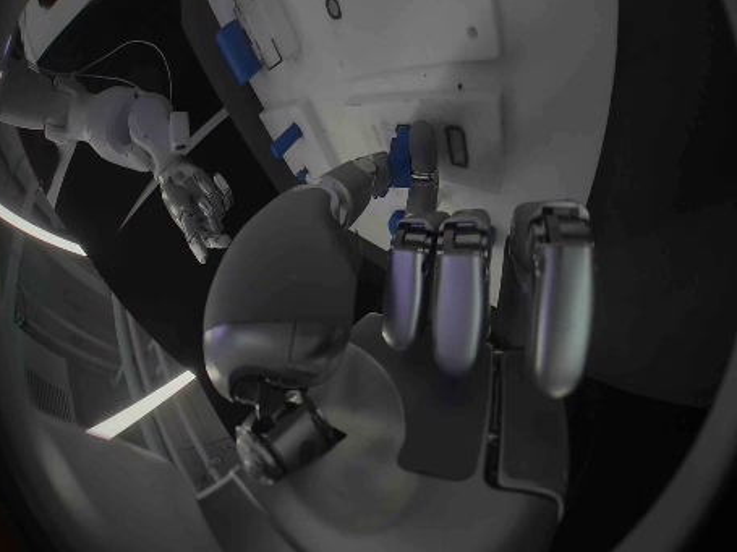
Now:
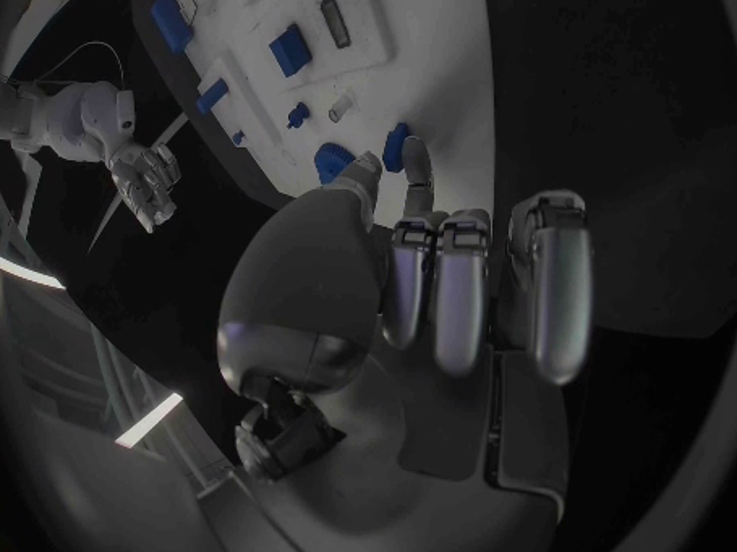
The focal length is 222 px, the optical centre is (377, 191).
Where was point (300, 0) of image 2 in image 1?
[420, 109]
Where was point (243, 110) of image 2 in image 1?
[316, 157]
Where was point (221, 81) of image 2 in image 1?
[294, 126]
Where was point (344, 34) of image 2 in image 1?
[463, 160]
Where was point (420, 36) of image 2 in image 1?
[530, 181]
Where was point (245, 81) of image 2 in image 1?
[322, 132]
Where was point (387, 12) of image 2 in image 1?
[507, 154]
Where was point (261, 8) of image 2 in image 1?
[363, 87]
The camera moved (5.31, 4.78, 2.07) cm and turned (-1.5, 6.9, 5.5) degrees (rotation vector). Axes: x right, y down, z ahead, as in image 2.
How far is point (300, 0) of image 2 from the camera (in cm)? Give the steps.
In image 1: (420, 109)
Lens distortion: too large to triangulate
Depth by eye ≈ 10.8 cm
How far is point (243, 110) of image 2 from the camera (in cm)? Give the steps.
In image 1: (316, 157)
Lens distortion: too large to triangulate
Depth by eye ≈ 23.8 cm
